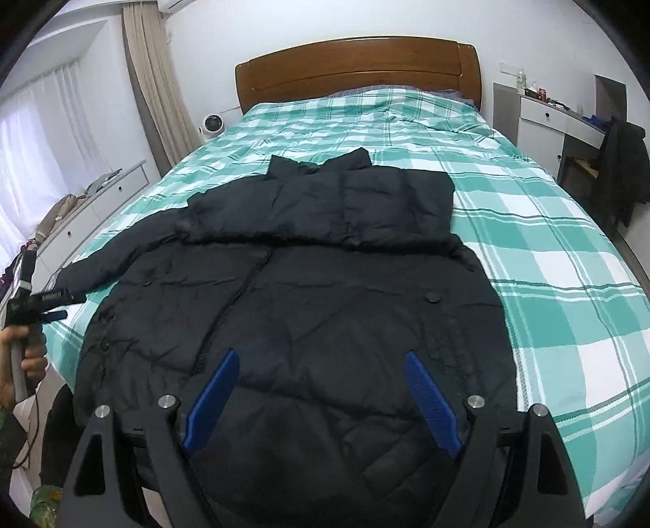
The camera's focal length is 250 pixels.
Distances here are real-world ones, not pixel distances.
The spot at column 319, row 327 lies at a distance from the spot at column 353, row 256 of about 10.8 cm.
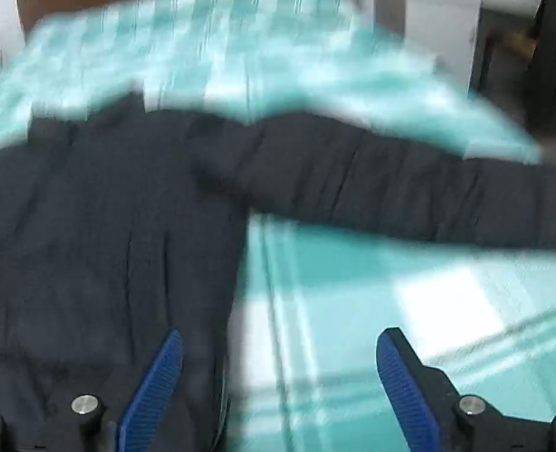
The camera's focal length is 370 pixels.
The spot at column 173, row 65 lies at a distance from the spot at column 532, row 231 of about 88.6 cm.
